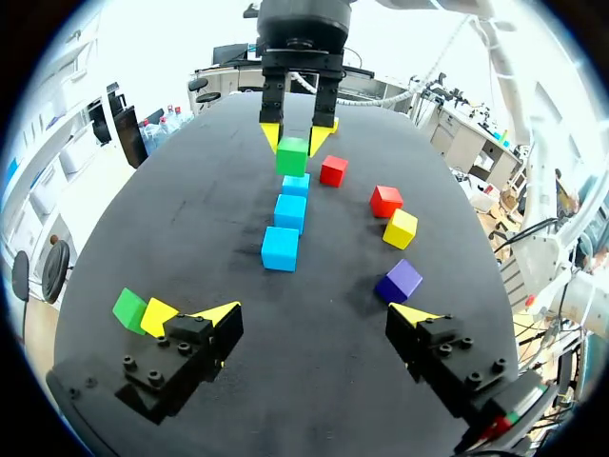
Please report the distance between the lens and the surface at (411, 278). Approximately 6.6 inches.
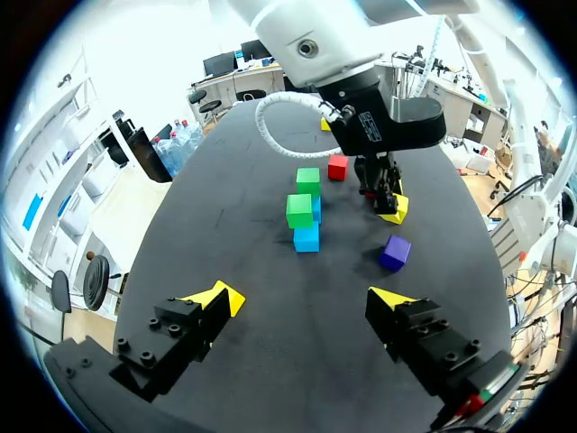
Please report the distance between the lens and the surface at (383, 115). Approximately 5.0 inches.
